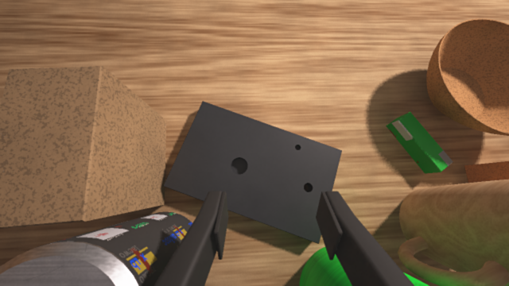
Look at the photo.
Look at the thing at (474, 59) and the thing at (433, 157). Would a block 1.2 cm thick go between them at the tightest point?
Yes

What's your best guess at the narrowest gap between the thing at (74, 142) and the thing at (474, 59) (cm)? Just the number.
26.8

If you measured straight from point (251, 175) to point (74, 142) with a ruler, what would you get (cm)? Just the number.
12.6

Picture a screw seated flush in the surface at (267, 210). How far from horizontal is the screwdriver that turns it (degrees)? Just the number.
90

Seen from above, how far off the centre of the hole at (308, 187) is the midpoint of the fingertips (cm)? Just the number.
4.5

